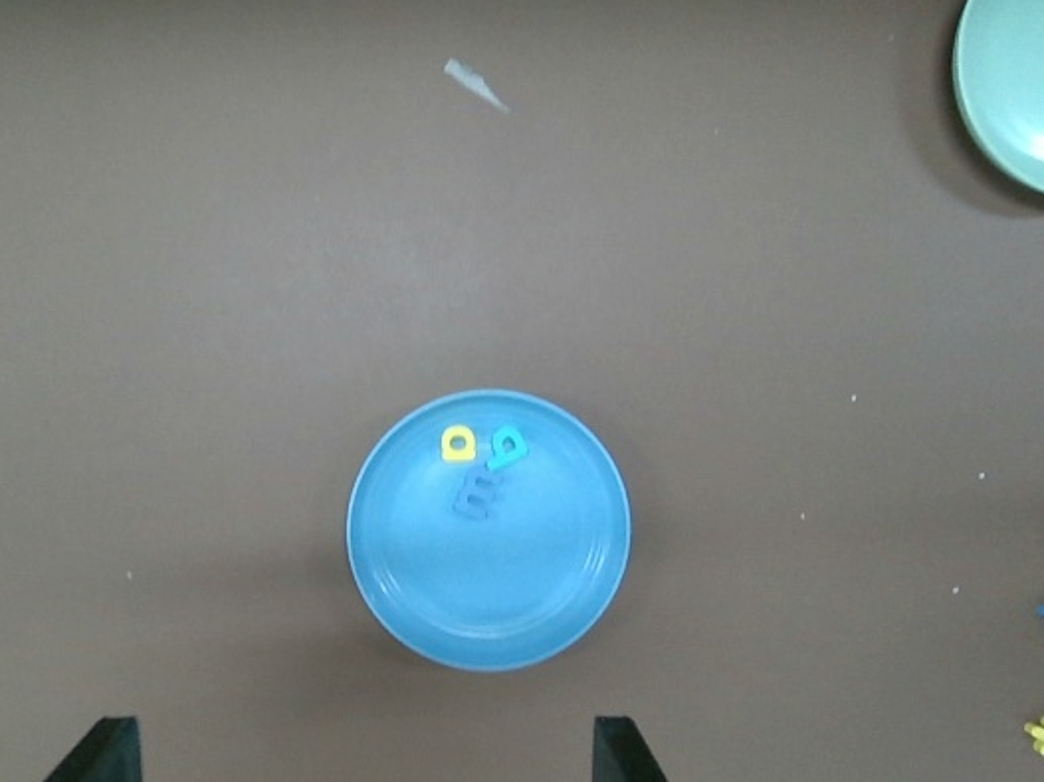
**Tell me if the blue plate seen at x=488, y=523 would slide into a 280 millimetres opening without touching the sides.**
yes

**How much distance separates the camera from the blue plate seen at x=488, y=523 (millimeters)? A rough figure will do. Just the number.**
552

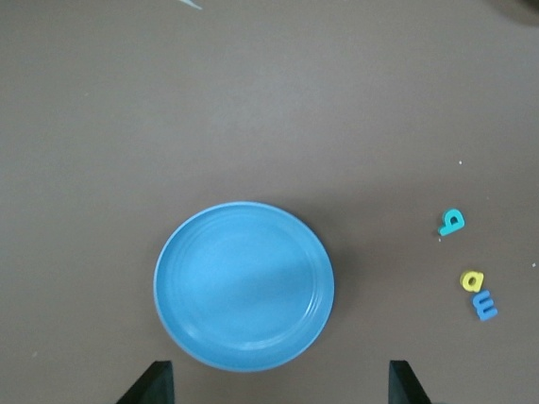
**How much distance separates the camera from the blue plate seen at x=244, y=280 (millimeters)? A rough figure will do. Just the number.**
420

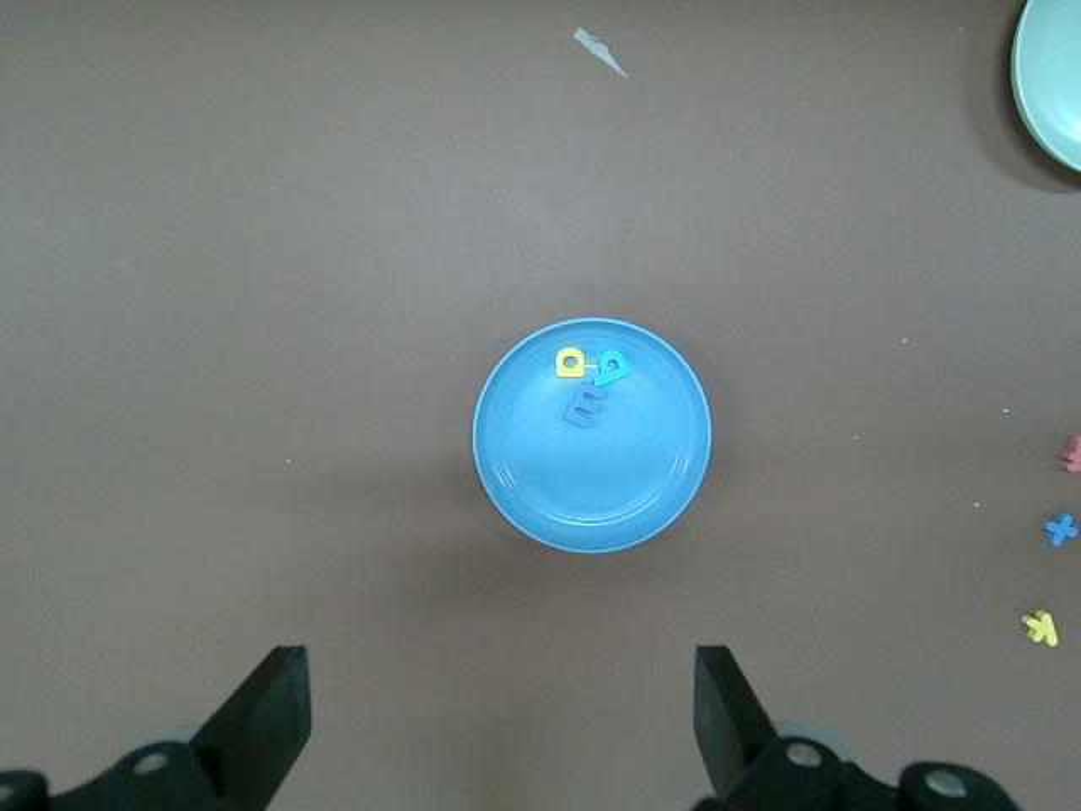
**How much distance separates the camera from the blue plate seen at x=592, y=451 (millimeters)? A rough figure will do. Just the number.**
562

